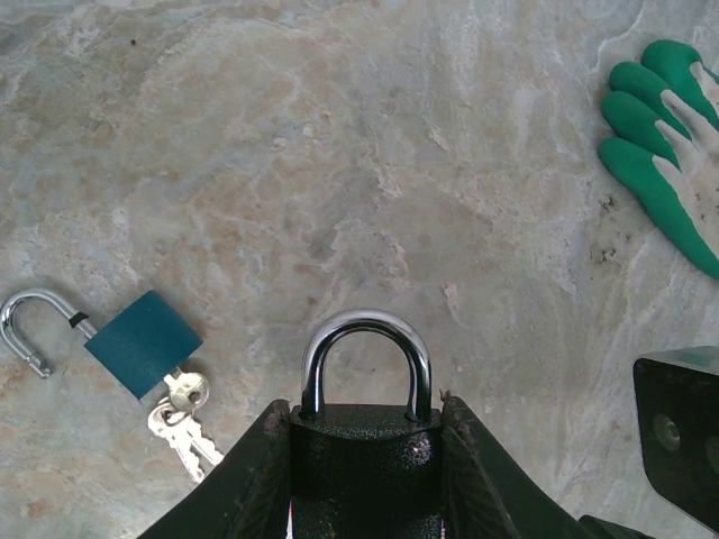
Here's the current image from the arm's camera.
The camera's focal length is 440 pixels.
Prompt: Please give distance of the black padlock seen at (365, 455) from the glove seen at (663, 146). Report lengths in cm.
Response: 27.7

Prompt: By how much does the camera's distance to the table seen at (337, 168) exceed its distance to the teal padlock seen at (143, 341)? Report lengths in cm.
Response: 4.0

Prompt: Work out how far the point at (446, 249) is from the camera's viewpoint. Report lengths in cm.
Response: 24.9

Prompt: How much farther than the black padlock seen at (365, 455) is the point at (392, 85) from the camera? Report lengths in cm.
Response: 15.9

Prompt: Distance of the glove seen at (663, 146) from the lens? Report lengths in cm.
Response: 26.2

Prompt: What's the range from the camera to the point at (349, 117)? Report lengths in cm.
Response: 23.7

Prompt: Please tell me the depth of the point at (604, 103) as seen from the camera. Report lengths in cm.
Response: 27.2

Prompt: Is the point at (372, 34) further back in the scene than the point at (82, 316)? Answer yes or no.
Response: Yes.

